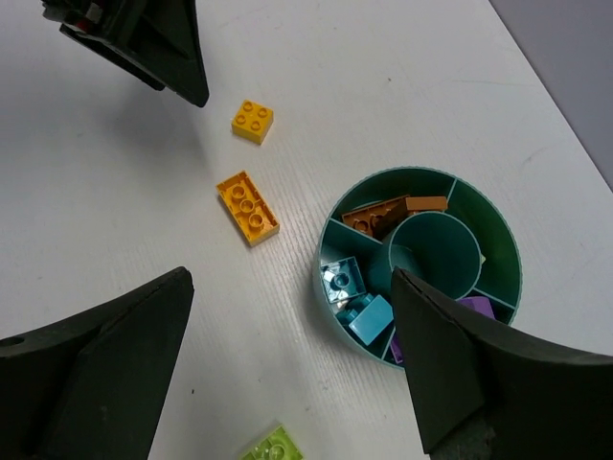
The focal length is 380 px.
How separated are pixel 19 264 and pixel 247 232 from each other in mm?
210

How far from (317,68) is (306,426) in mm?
361

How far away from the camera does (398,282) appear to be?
0.454 ft

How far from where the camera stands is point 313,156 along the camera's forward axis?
1.264 feet

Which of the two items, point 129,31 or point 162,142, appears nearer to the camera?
point 129,31

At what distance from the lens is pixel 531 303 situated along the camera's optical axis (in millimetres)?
361

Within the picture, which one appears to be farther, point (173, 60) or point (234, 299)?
point (234, 299)

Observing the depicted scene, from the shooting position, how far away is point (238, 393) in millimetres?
323

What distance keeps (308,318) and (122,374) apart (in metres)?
0.26

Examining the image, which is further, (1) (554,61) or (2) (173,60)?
(1) (554,61)

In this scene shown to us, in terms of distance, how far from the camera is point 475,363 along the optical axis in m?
0.08

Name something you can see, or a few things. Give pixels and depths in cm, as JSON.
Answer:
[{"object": "central cup", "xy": [436, 251], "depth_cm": 29.6}]

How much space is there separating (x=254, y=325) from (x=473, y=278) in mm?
191

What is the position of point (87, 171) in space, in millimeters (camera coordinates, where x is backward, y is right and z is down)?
(-365, -215, -63)

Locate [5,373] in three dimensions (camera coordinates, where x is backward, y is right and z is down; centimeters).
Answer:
(-5.7, -4.7, 2.1)

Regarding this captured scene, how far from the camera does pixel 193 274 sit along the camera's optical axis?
0.35 meters

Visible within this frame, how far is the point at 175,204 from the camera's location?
1.190 feet

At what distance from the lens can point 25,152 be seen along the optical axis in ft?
1.20
